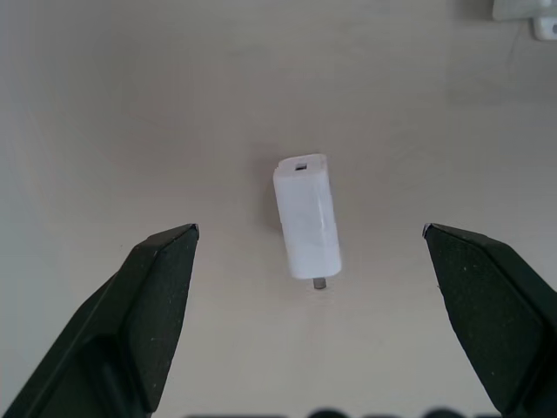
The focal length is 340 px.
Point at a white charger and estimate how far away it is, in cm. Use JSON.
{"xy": [306, 215], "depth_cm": 14.0}
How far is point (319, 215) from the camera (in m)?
0.139
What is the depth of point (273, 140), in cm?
15.8
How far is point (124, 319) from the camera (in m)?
0.059
